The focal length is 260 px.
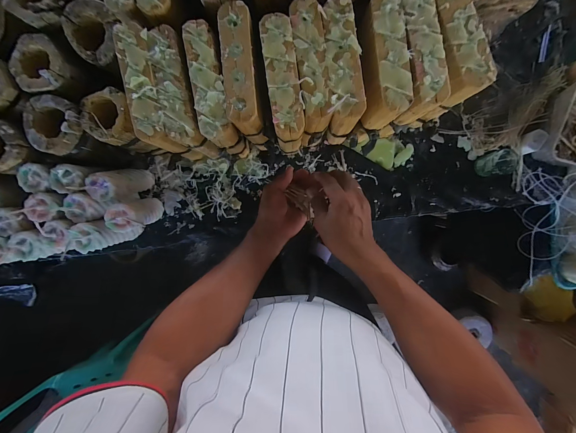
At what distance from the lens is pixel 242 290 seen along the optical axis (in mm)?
396

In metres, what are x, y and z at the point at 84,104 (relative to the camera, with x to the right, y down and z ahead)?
(-0.338, -0.185, 0.433)

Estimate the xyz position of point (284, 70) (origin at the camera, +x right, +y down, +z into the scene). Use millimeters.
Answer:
(-4, -206, 368)

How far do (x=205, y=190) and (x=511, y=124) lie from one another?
68.1 cm

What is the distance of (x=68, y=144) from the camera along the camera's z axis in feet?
1.45

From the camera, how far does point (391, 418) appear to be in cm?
19.6

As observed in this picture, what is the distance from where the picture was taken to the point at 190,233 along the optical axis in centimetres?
60.1

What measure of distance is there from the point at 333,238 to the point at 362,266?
0.06 m

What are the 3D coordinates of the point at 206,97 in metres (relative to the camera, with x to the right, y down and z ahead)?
(-0.116, -0.169, 0.371)

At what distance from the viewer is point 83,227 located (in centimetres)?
47.0

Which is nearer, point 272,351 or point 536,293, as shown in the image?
point 272,351

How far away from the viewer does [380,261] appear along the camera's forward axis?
36.6cm

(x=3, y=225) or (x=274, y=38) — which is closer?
(x=274, y=38)

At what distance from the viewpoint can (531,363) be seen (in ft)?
3.55

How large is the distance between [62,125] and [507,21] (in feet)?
2.67

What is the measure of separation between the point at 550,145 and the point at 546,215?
0.19 metres

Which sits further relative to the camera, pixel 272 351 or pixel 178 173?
pixel 178 173

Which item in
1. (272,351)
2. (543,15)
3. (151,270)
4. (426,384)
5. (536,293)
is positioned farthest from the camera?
(151,270)

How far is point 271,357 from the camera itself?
262 mm

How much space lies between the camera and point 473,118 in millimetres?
576

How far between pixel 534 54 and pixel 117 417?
902mm

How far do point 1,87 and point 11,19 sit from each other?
0.383ft

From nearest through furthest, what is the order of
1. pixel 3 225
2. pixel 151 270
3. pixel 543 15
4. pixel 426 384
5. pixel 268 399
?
pixel 268 399 → pixel 426 384 → pixel 3 225 → pixel 543 15 → pixel 151 270
